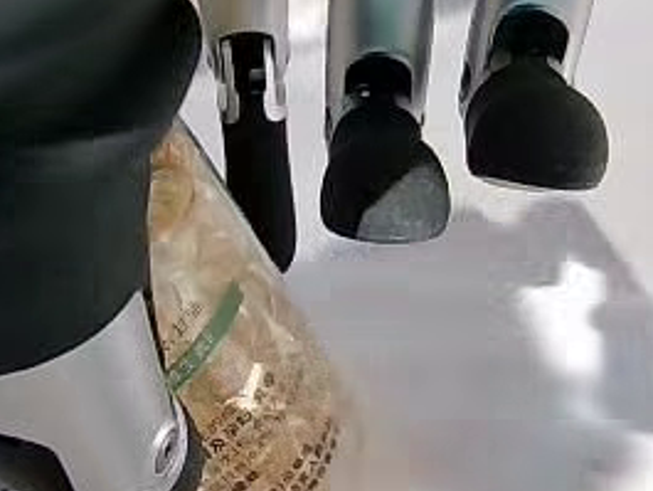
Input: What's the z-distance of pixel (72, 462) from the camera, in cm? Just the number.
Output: 6.6
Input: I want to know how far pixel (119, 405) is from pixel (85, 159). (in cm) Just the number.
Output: 2.4
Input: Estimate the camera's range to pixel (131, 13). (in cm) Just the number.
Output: 5.0
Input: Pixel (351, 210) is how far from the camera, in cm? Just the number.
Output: 9.8
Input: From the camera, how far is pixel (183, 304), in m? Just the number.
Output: 0.088
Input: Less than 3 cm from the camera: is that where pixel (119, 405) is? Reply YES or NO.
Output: NO
